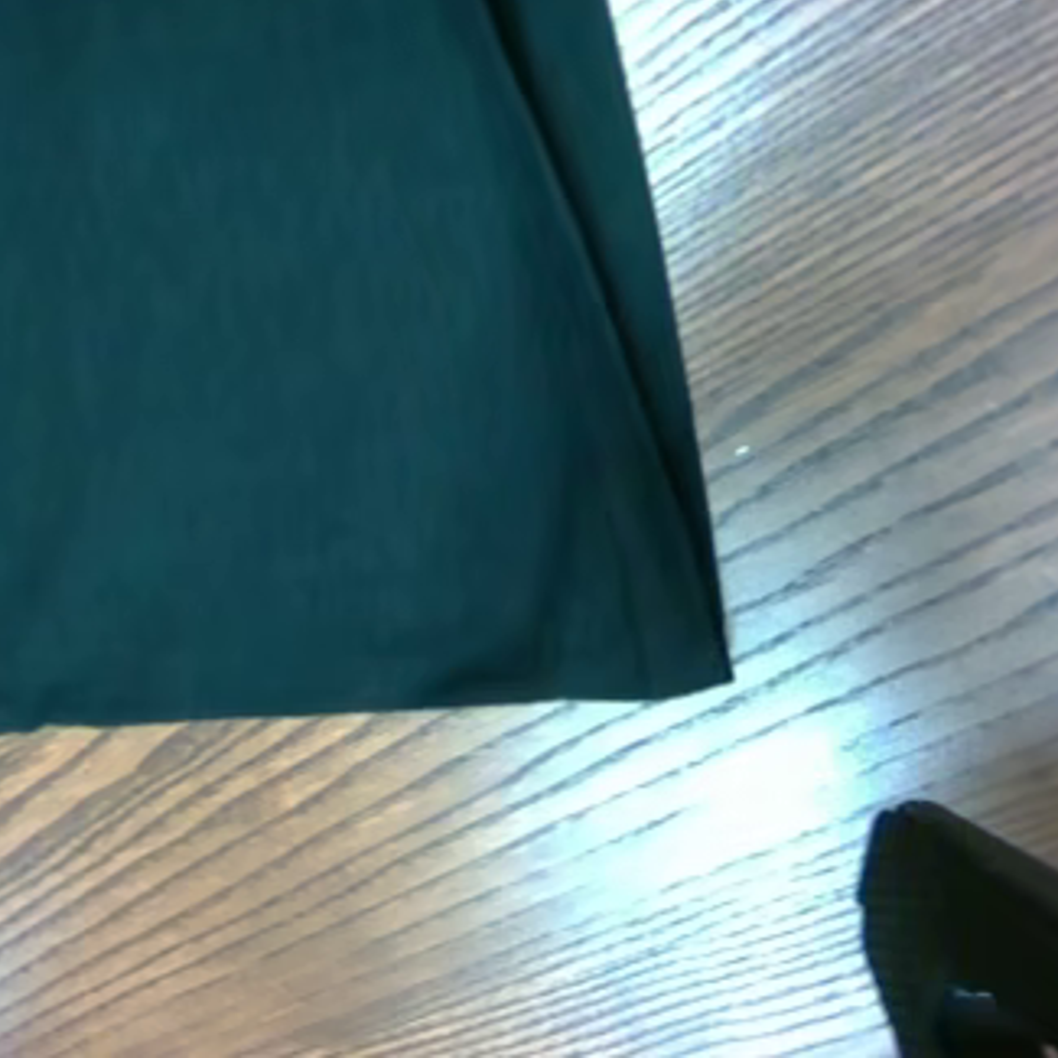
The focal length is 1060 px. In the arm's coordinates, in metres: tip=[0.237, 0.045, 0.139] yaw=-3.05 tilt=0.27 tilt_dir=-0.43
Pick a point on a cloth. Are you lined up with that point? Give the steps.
Cloth: pixel (17, 343)
Going straight down, the gripper lands at: (547, 433)
Gap right in the image ≈ -0.131 m
Gap up in the image ≈ 0.015 m
Image right, in the arm's axes = (cos(yaw), sin(yaw)) = (cos(-3.05), sin(-3.05)) = (-0.996, -0.091)
Image up, in the arm's axes = (-sin(yaw), cos(yaw)) = (0.091, -0.996)
Move = gap right × image right + gap up × image up = -0.131 × (-0.996, -0.091) + 0.015 × (0.091, -0.996) = (0.132, -0.003) m
New position = tip + move = (0.237, 0.045) + (0.132, -0.003) = (0.369, 0.042) m
Length of the move = √(0.132² + (-0.003)²) = 0.132 m
Lined up (within 0.02 m)? 0.132 ≥ 0.02, so no
